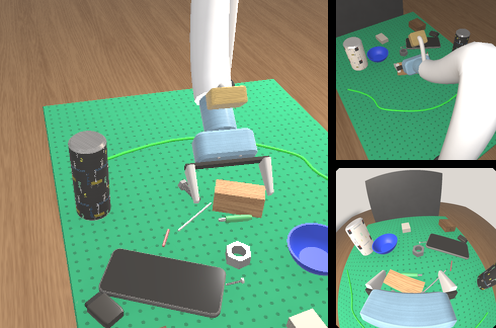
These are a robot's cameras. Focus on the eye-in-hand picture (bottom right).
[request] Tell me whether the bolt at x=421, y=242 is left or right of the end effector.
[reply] Right.
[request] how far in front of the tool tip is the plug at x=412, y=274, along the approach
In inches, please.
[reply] ~0.9 in.
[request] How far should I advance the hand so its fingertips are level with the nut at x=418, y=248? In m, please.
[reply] ~0.096 m.
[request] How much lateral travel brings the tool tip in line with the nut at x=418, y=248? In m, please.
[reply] Right: 0.016 m.
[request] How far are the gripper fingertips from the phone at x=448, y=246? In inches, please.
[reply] ~6.2 in.
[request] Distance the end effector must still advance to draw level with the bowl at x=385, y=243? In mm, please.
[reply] ~123 mm.
